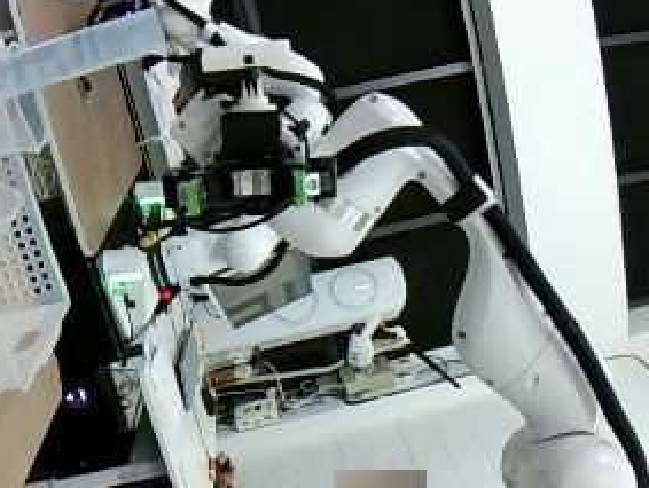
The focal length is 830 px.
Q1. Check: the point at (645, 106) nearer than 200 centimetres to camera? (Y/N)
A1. N

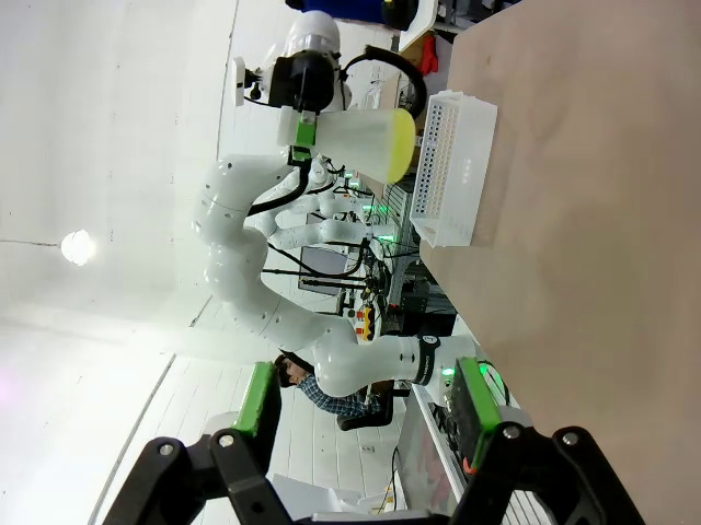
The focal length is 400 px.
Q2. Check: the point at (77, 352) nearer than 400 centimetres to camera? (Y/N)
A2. Y

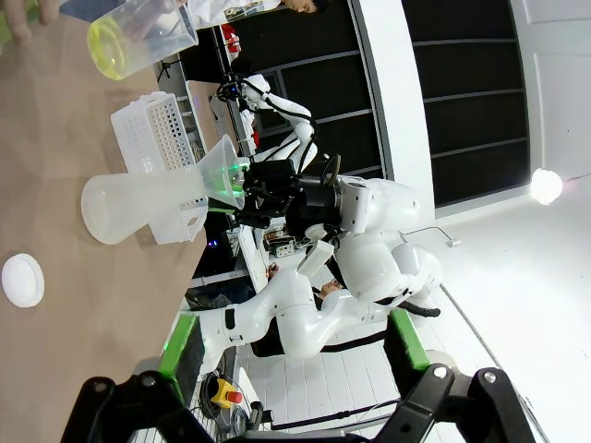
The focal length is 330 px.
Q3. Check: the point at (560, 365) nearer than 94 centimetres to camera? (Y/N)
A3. N

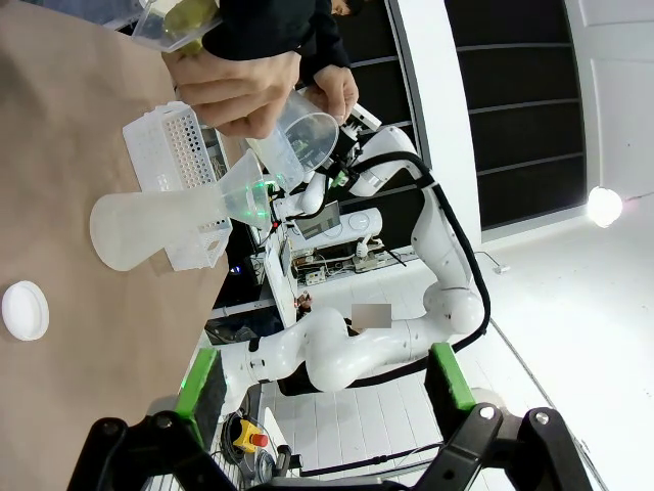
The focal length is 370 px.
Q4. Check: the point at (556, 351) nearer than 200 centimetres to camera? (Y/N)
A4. N

